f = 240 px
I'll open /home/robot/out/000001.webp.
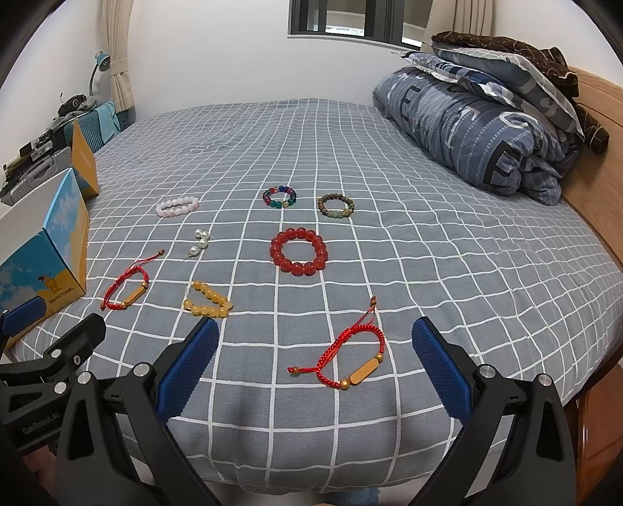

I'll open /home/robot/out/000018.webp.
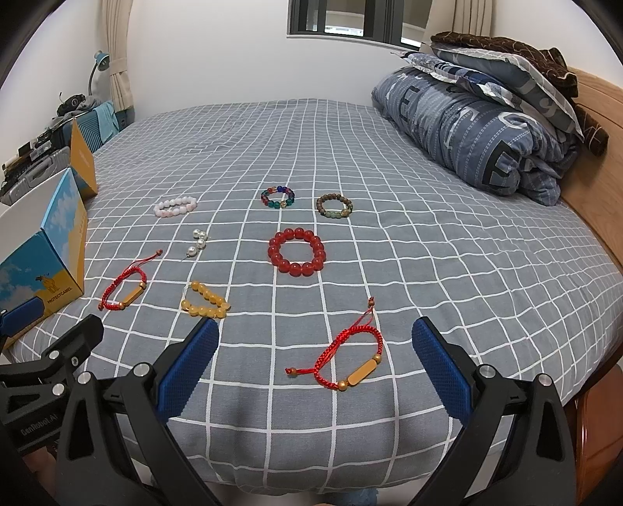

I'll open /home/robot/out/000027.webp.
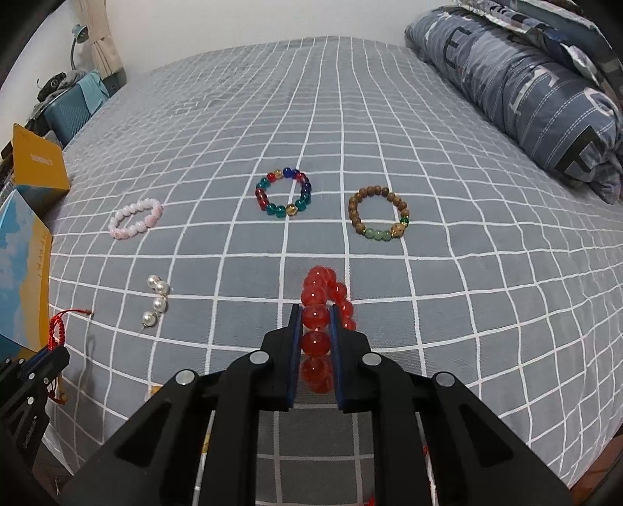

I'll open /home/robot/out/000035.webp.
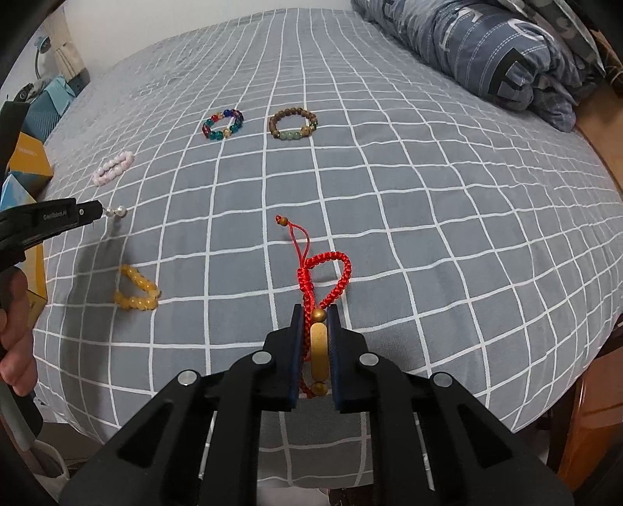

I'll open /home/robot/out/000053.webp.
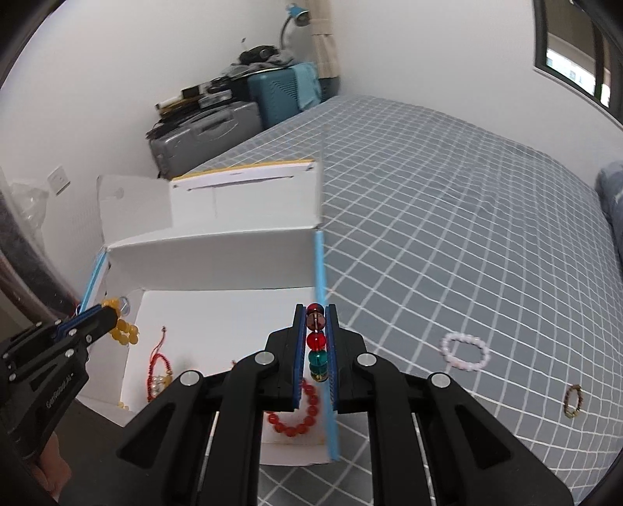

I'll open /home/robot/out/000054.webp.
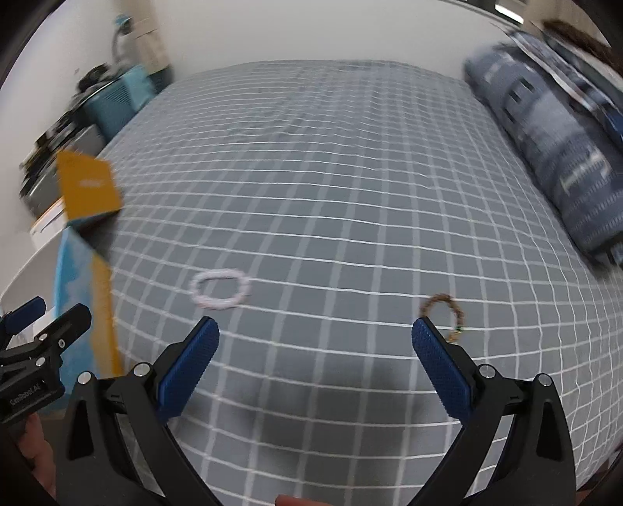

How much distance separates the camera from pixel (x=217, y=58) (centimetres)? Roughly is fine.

roughly 79 cm

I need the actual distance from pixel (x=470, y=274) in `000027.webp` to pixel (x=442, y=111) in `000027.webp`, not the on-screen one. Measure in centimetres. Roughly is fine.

roughly 43 cm

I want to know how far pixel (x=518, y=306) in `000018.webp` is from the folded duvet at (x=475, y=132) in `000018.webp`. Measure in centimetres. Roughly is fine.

roughly 44 cm

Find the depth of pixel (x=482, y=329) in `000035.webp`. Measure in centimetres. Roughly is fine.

roughly 14 cm

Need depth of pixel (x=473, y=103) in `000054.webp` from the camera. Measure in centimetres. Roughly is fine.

roughly 59 cm

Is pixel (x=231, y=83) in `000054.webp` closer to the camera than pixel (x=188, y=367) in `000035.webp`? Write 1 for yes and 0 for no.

0

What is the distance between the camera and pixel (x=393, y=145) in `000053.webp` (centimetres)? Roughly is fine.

roughly 73 cm

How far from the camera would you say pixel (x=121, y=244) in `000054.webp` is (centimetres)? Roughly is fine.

roughly 32 cm

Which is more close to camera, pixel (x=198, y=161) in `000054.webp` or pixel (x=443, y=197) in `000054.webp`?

pixel (x=443, y=197) in `000054.webp`

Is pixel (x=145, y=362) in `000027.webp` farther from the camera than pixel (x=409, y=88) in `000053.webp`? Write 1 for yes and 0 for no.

0

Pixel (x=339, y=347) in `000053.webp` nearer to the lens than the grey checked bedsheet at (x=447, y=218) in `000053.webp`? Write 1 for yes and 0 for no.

1

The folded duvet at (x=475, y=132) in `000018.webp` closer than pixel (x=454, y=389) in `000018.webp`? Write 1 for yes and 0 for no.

0

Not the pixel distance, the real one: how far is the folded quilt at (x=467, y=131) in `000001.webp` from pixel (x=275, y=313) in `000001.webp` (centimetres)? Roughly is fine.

roughly 60 cm

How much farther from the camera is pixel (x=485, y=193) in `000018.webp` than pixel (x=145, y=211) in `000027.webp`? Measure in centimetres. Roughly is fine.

25 cm

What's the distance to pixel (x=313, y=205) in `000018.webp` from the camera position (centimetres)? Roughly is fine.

roughly 37 cm

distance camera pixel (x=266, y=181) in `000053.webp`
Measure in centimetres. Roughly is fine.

roughly 47 cm

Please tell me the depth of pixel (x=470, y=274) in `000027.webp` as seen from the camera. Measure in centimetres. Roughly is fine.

roughly 18 cm

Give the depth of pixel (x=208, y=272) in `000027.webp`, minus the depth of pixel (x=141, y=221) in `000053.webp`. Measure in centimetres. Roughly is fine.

-19 cm

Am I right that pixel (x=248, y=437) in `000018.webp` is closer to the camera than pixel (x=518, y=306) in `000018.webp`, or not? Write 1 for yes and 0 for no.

1

